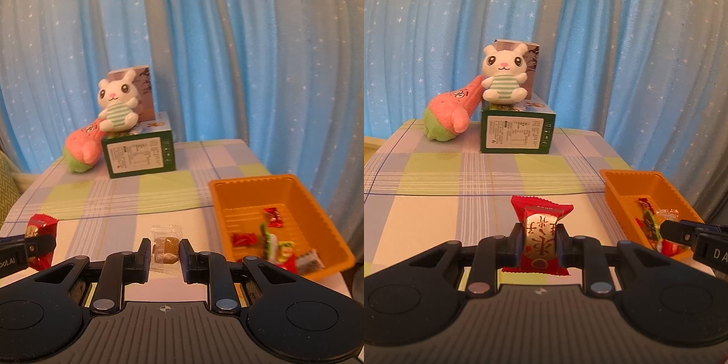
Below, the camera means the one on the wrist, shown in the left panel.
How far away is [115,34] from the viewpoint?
0.70 metres

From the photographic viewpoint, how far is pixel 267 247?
0.33 metres

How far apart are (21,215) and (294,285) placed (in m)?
0.67

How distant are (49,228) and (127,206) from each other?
12.78 inches

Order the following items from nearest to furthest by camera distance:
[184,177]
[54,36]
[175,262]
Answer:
[175,262] → [184,177] → [54,36]

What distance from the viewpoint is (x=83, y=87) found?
0.84 m

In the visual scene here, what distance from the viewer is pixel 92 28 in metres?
0.70

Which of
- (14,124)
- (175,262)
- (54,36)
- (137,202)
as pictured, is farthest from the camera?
(14,124)

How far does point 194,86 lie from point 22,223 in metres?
0.80

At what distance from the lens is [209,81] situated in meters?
0.81

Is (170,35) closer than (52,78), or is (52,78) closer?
(170,35)

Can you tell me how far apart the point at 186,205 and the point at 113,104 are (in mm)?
348

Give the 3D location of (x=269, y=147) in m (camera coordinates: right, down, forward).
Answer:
(0.403, -0.162, 0.898)

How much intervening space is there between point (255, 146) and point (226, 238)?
2.233ft

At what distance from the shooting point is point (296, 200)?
417mm

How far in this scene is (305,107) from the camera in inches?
27.66

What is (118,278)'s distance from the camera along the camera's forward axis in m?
0.07

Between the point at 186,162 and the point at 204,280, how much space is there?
593 mm

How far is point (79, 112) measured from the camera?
905 mm

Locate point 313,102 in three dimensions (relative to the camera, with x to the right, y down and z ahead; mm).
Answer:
(549, -333, 703)

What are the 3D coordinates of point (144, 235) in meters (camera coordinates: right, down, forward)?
(-0.077, 0.109, 0.416)

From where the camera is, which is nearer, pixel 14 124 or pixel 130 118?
pixel 130 118

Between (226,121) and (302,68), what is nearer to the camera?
(302,68)
